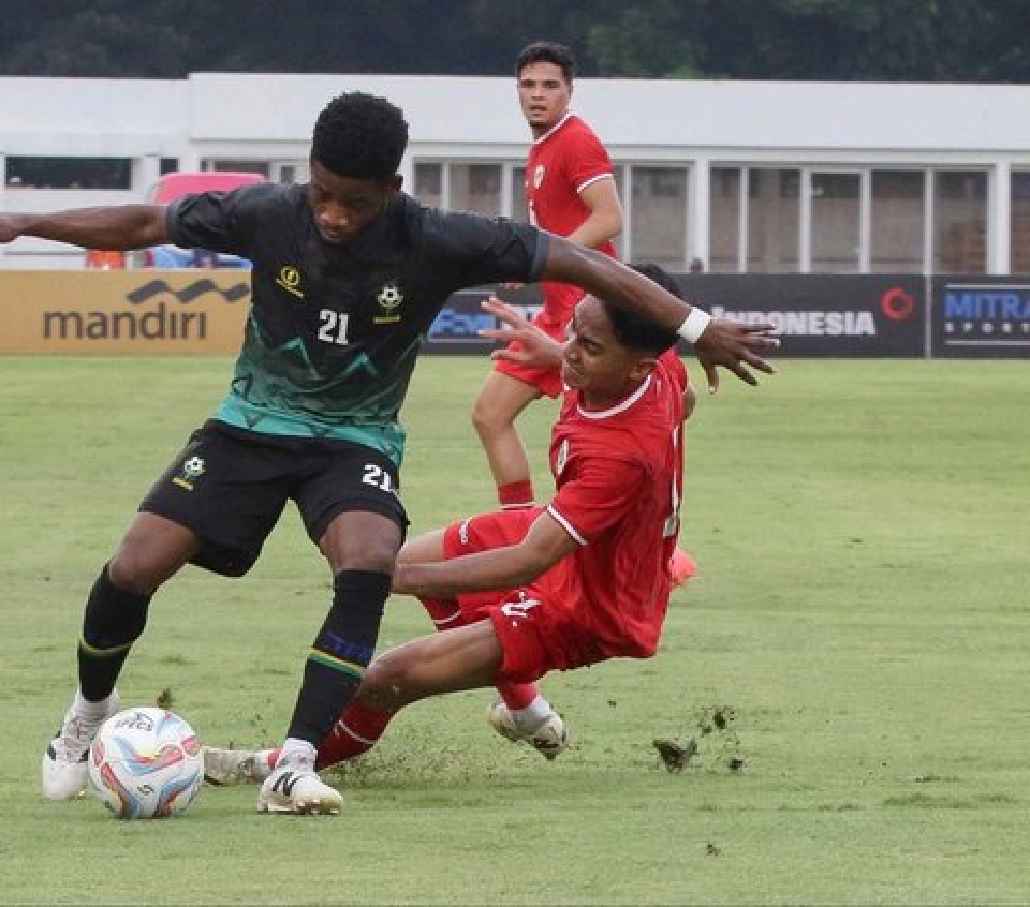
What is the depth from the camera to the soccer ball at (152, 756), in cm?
810.2
